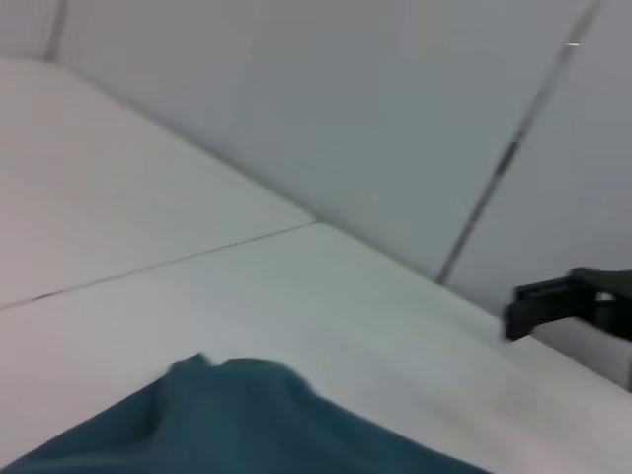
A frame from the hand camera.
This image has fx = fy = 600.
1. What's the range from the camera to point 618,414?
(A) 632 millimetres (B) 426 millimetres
A
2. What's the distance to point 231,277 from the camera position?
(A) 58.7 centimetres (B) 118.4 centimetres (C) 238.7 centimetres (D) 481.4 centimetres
A
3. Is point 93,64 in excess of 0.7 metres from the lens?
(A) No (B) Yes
B
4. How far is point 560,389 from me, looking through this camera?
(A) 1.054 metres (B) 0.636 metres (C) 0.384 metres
B
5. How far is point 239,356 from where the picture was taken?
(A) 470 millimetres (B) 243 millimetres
A
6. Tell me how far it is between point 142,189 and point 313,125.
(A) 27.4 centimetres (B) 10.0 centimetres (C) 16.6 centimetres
A
